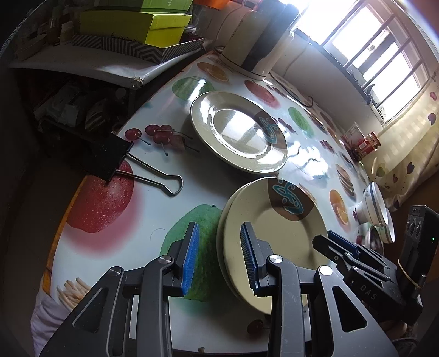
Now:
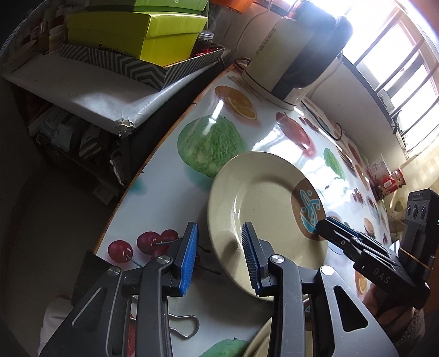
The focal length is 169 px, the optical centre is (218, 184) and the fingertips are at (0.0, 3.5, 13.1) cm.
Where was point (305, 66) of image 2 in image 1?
[266, 43]
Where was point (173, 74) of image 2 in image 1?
[167, 53]
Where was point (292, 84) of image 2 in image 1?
[257, 58]
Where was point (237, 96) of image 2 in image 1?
[214, 68]
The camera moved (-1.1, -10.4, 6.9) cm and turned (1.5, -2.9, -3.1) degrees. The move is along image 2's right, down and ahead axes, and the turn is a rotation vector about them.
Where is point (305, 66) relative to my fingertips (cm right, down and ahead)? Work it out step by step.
Same point in image 1: (266, 43)
Lens distortion: too large to triangulate
Depth ≈ 17.5 cm
Right of the camera ≈ 12.6 cm
Down from the camera ≈ -17.0 cm
Offset = (right, down, depth) - fingertips = (12.6, -17.0, 17.5) - (0.0, 3.5, 13.1) = (12.6, -20.5, 4.4) cm
Between the fingers? no
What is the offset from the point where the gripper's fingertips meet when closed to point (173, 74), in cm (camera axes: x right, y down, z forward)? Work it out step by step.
Same point in image 1: (167, 53)
Lens distortion: too large to triangulate
Depth ≈ 18.9 cm
Right of the camera ≈ -6.2 cm
Down from the camera ≈ -15.0 cm
Offset = (right, down, depth) - fingertips = (-6.2, -15.0, 18.9) - (0.0, 3.5, 13.1) = (-6.2, -18.5, 5.8) cm
Between the fingers? no
